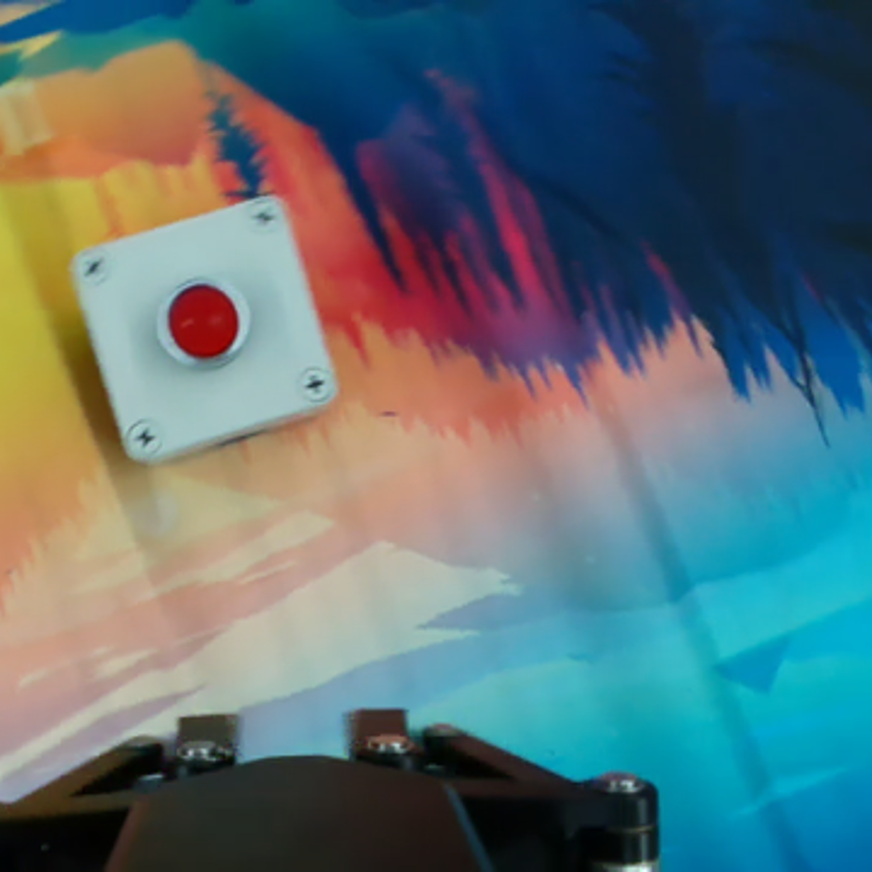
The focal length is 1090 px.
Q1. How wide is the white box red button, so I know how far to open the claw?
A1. Approximately 75 millimeters

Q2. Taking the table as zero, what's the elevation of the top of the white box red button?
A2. Approximately 91 millimeters

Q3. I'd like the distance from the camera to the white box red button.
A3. Approximately 360 millimeters

